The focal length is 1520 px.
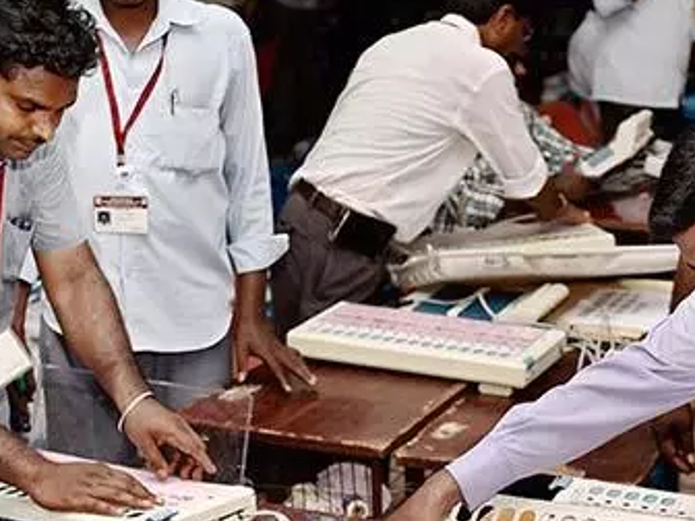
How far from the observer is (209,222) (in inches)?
110

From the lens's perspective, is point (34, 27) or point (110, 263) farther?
point (110, 263)

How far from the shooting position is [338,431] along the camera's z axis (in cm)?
244

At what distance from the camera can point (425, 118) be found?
3.19 metres

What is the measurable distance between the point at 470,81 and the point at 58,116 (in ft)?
4.11

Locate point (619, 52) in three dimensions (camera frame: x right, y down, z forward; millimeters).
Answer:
(987, -754, 5515)

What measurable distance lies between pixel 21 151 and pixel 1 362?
1.09 ft

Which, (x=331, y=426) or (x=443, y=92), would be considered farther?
(x=443, y=92)

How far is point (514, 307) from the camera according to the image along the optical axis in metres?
3.07

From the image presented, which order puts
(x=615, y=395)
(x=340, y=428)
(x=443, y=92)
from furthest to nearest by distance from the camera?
(x=443, y=92) → (x=340, y=428) → (x=615, y=395)

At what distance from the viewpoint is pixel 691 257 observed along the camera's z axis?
158cm

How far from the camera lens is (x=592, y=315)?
3063mm

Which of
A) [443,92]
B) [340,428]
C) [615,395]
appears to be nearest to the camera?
[615,395]

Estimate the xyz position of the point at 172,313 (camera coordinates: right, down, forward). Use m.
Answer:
(-0.32, 0.10, 2.78)

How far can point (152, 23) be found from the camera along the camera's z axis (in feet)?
8.81

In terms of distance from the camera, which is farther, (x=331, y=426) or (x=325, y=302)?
(x=325, y=302)

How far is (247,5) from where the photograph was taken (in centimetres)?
830

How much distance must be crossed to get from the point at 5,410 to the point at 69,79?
63 centimetres

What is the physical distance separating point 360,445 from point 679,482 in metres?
1.19

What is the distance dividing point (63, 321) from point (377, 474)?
55 centimetres

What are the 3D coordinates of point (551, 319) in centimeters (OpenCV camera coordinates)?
(41, 12, 306)

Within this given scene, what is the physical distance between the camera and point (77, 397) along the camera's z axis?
248cm

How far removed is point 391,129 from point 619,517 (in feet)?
4.91
